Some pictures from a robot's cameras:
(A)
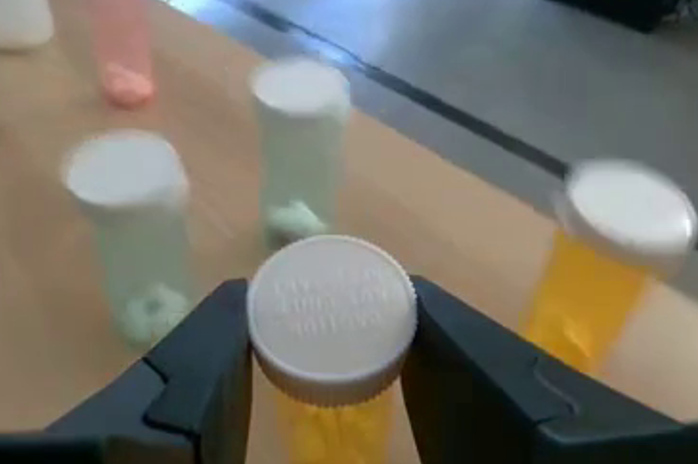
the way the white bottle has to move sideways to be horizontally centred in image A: right.
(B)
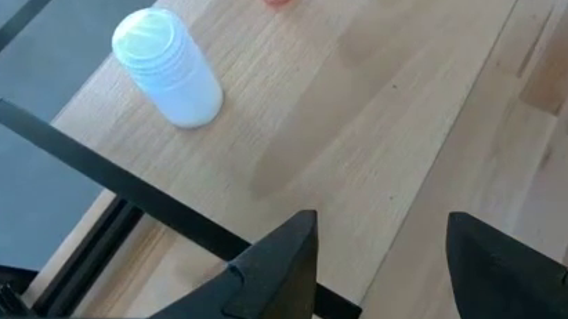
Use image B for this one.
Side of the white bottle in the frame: left.
